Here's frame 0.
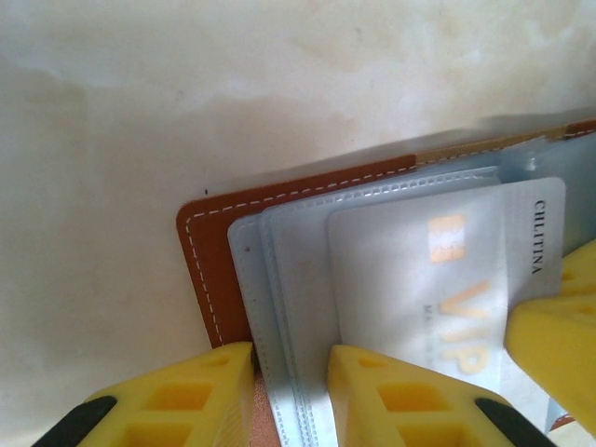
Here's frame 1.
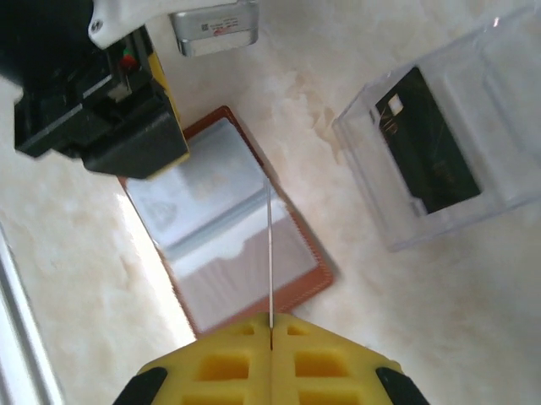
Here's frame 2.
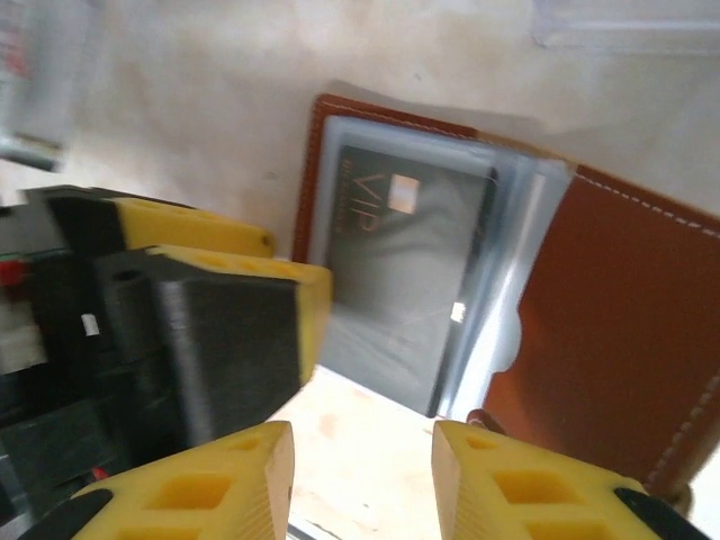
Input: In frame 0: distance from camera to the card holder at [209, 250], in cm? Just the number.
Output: 8.4
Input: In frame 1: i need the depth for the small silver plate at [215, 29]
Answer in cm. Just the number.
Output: 15.7
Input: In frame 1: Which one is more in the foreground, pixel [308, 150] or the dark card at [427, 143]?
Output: dark card at [427, 143]
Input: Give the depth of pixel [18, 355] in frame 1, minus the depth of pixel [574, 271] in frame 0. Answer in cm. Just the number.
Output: 16.1
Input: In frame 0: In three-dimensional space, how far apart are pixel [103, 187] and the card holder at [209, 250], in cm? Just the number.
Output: 2.6
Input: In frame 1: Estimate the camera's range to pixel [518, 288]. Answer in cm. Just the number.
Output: 22.1
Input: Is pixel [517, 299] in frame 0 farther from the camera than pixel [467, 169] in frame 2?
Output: No.
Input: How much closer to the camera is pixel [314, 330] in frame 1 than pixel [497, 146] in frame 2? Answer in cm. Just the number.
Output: 5.3
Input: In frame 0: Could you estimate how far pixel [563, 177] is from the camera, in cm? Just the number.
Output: 8.9
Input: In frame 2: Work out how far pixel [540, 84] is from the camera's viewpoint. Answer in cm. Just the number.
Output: 12.7
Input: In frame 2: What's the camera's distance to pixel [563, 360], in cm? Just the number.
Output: 13.2
